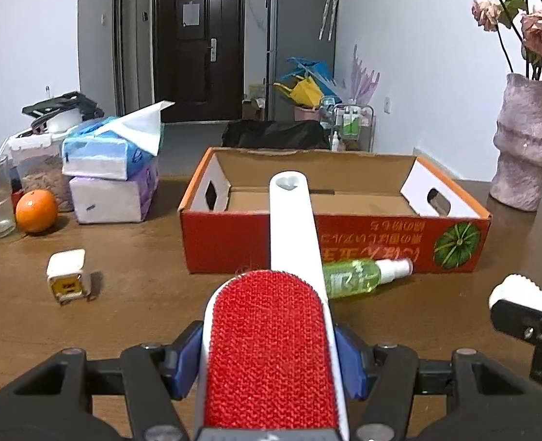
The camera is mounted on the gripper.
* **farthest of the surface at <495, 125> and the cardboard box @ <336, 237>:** the surface at <495, 125>
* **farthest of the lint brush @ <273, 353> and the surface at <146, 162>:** the surface at <146, 162>
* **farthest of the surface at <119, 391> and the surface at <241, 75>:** the surface at <241, 75>
